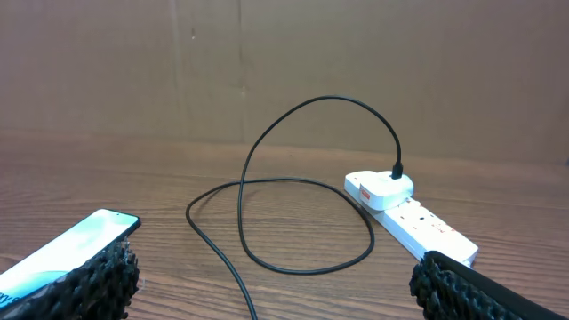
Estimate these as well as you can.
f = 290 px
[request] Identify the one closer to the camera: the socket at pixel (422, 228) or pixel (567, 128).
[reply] socket at pixel (422, 228)
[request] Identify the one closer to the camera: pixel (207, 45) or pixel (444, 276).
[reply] pixel (444, 276)
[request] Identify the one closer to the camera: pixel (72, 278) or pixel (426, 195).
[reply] pixel (72, 278)
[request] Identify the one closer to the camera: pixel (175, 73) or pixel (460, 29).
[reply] pixel (460, 29)
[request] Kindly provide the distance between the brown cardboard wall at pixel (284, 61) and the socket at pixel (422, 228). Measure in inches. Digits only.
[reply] 15.4
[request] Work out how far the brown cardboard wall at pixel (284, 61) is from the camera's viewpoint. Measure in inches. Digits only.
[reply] 22.5
